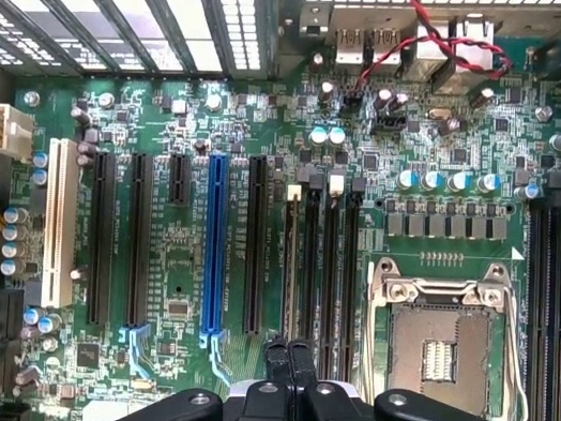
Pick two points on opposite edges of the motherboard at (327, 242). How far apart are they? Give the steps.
Physical size: about 27.1 cm
Endpoints: (7, 258), (529, 233)
Size in the image = sqrt((529 - 7)^2 + (258 - 233)^2) = 523 px
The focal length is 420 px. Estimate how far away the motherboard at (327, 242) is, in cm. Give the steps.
Distance = focal length * physical size / size in the image = 420 * 27.1 / 523 = 21.8 cm
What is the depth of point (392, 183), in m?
0.217
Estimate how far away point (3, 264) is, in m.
0.218
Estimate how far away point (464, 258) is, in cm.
21.4
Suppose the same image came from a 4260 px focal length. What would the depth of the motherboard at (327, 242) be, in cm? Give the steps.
Distance = focal length * physical size / size in the image = 4260 * 27.1 / 523 = 220.7 cm
